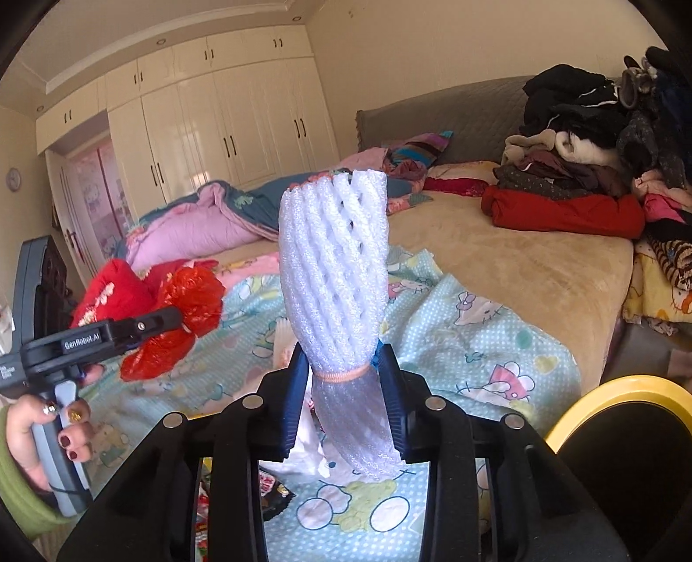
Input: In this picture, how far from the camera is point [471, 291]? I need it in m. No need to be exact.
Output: 0.42
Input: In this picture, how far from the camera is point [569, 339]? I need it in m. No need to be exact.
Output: 0.26
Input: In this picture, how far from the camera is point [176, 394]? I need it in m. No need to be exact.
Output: 0.32
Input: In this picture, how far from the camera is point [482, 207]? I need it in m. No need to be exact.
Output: 0.78
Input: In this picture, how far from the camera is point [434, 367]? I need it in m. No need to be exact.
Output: 0.28
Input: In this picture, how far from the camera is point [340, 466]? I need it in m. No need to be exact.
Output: 0.20
